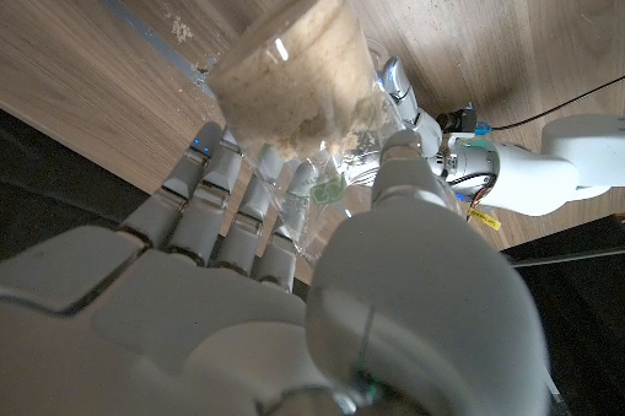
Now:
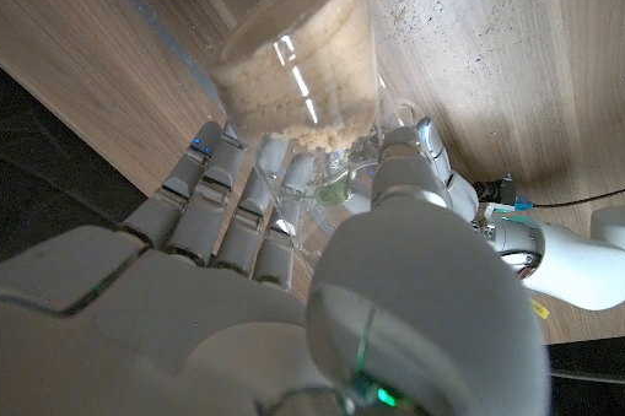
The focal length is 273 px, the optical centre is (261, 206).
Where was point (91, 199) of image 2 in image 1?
[73, 196]
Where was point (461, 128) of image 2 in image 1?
[427, 63]
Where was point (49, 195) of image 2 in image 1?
[29, 201]
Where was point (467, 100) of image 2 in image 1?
[432, 35]
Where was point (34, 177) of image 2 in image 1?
[8, 185]
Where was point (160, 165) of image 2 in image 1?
[138, 149]
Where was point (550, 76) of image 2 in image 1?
[507, 0]
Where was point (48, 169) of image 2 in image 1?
[20, 174]
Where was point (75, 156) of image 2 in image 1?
[44, 154]
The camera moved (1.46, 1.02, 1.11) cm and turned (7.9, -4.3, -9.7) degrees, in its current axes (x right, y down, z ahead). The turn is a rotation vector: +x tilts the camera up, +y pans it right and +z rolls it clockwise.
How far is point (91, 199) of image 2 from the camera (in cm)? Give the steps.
In image 1: (73, 196)
Lens distortion: small
With the camera's turn undone = (73, 196) rotated by (-7.9, 4.3, 9.7) degrees = (103, 205)
Shift in x = 103 - 91 = 12 px
Pixels from centre = 103 - 261 = -158 px
Depth = (focal length * move right - pixels from centre * move ahead) / shift = (273 * 1.46 - (-158) * 1.11) / 12 = (398.58 - (-175.38)) / 12 = 573.96 / 12 = 47.8 cm
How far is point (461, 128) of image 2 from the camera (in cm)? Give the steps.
In image 1: (427, 63)
Lens distortion: small, but non-square pixels can throw off triangulation
Estimated depth: about 36.8 cm
